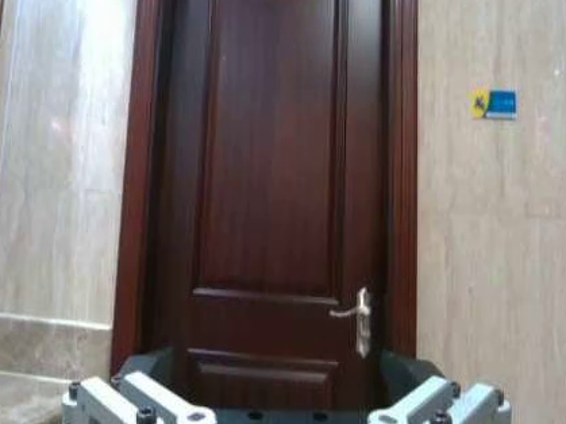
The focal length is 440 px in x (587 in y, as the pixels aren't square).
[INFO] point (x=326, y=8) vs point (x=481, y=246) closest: point (x=481, y=246)
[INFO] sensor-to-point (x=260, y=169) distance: 136 centimetres
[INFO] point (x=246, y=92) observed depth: 140 centimetres
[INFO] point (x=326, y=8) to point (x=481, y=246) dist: 73 centimetres
